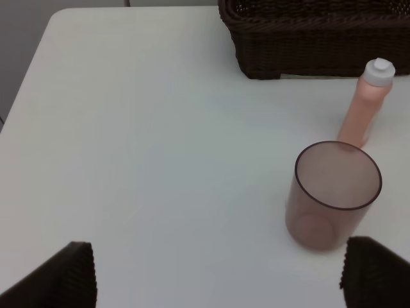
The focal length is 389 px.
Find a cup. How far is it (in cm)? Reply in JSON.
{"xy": [334, 192], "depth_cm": 38.7}
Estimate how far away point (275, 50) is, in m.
0.50
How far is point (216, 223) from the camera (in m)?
0.41
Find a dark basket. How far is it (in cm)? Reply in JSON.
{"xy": [321, 38], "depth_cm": 48.1}
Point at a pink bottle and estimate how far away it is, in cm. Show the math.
Location: (366, 105)
Edges: (353, 96), (380, 109)
Apparent span = sqrt((380 - 353)^2 + (109 - 96)^2) = 30 px
Physical span: about 3.1 cm
Distance = focal length * physical span / apparent span = 389 * 3.1 / 30 = 40.2 cm
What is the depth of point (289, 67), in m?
0.53
